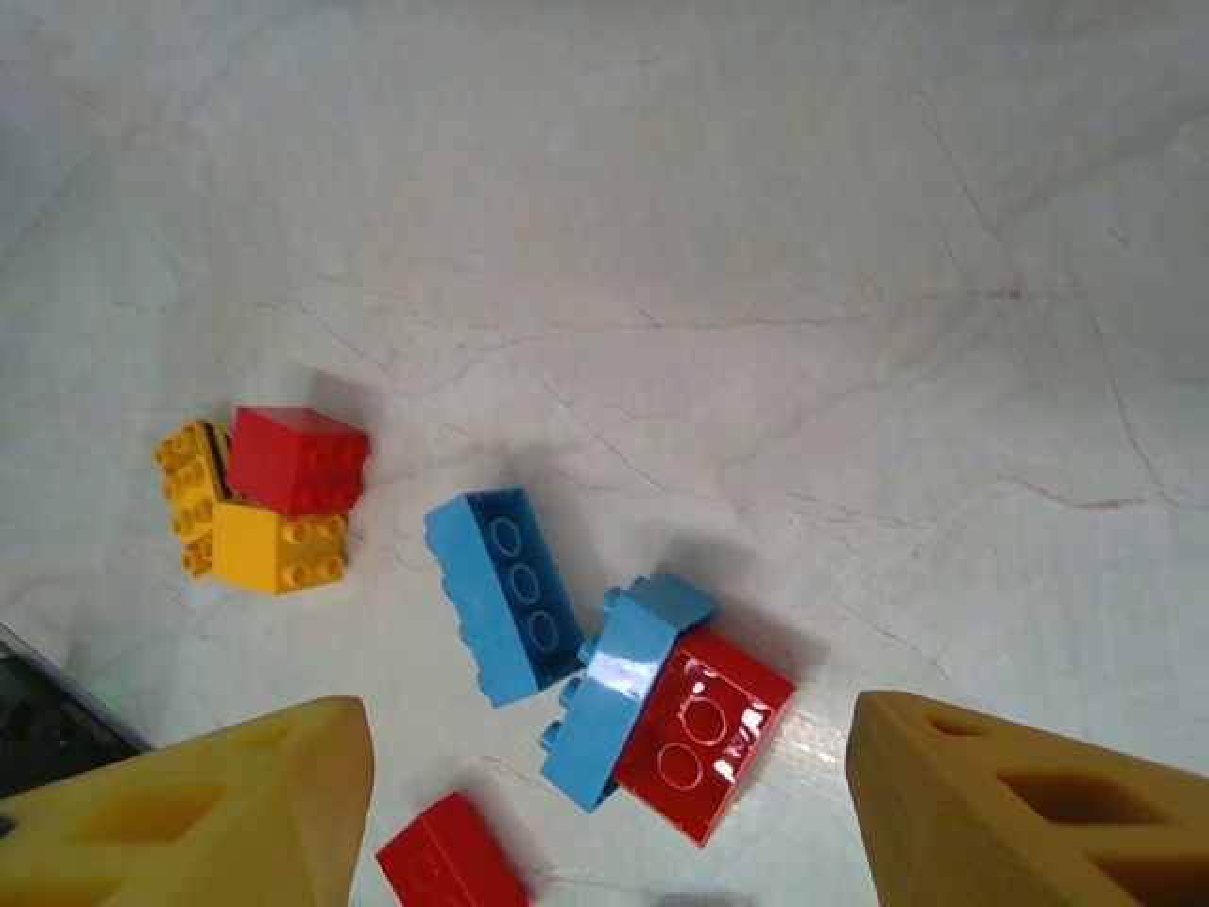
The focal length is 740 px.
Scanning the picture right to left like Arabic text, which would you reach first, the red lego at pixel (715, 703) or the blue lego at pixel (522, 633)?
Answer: The red lego
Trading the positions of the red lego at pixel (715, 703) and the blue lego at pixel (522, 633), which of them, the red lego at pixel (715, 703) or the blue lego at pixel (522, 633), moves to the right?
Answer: The blue lego
